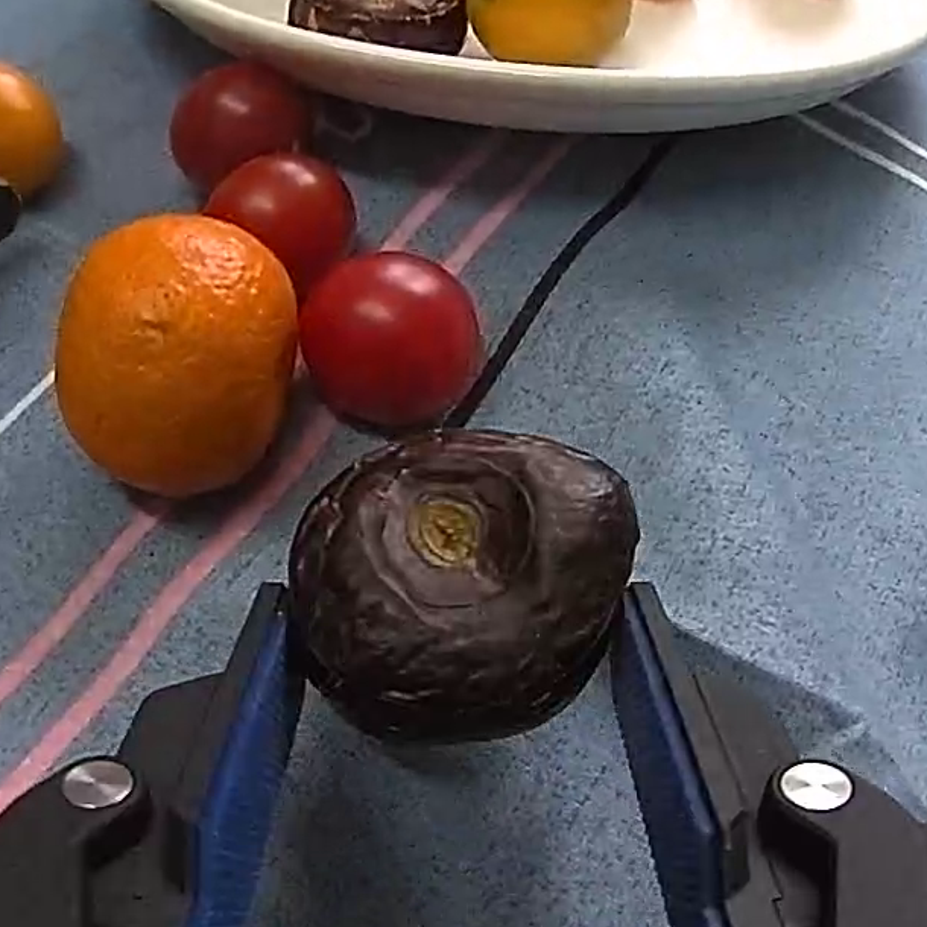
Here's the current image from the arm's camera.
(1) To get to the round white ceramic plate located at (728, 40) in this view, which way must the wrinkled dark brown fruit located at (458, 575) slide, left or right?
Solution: right
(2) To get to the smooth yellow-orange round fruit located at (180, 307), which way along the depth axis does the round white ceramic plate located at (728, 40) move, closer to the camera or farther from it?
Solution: closer
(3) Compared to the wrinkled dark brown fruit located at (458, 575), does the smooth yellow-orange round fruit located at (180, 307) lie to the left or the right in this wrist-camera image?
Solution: left
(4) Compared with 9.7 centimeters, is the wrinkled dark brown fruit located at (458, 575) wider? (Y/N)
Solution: N
